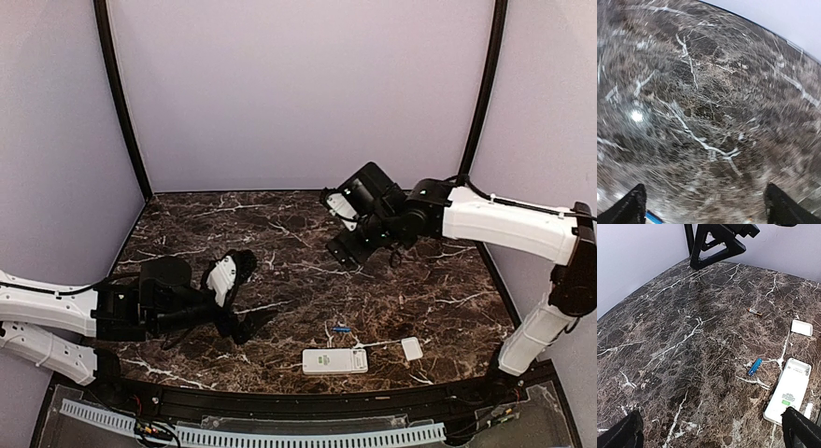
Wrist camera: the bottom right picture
Q1. How far are the gripper fingertips from the remote at (790, 385)?
A1. 227 mm

